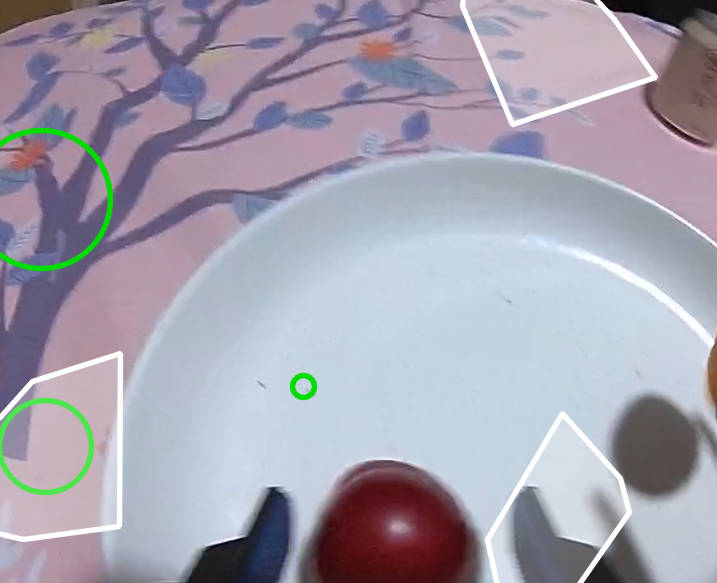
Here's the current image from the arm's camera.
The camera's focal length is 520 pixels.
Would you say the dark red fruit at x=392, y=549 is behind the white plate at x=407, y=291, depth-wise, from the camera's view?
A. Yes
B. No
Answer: B
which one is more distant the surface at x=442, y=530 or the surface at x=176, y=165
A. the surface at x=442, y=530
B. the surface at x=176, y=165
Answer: B
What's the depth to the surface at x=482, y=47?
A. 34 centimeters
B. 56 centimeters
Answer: A
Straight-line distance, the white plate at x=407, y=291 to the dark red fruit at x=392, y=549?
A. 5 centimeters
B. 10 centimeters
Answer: B
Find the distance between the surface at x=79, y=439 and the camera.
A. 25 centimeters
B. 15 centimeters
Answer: B
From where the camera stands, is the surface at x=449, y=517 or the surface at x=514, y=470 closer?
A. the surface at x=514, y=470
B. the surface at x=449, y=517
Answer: B
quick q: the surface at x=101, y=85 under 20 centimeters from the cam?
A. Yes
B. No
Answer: B
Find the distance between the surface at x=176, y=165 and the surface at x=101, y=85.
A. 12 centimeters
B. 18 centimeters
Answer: A
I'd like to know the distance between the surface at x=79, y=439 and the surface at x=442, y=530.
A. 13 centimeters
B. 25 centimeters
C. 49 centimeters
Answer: A
